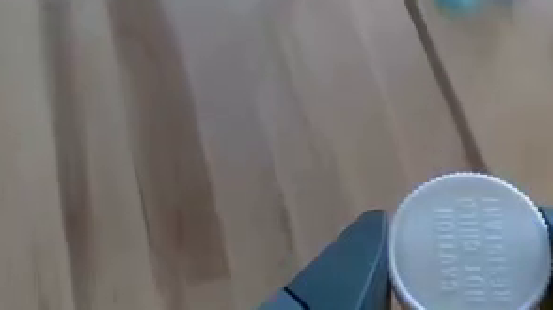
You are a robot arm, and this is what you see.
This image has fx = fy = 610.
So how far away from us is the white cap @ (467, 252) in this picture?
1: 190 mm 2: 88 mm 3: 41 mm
2: 88 mm

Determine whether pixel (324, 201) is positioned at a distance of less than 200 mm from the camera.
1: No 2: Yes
1: No

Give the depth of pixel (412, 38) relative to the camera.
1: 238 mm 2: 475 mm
2: 475 mm

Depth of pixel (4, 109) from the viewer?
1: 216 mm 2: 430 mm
2: 430 mm

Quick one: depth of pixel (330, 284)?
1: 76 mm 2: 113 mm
1: 76 mm

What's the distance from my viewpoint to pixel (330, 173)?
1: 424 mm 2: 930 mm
1: 424 mm

